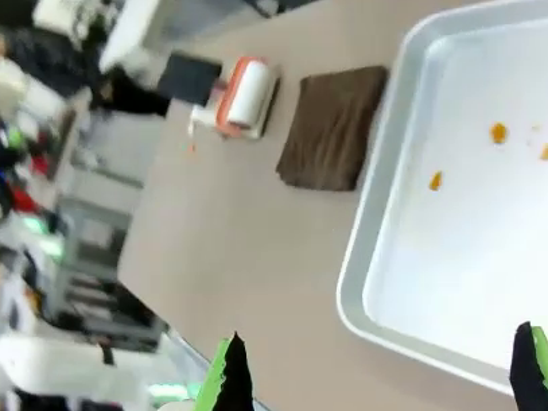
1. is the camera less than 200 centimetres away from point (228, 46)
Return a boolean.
true
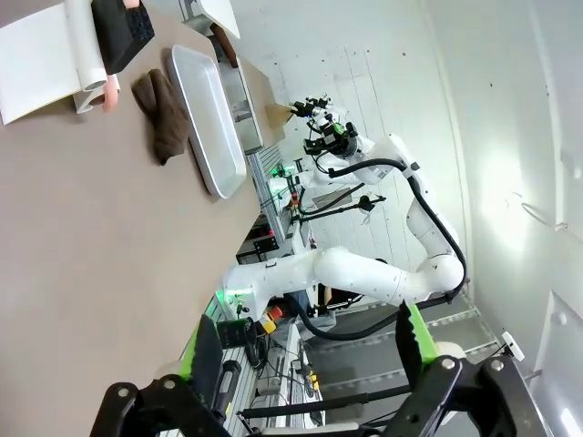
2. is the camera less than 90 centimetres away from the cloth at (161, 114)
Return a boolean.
true
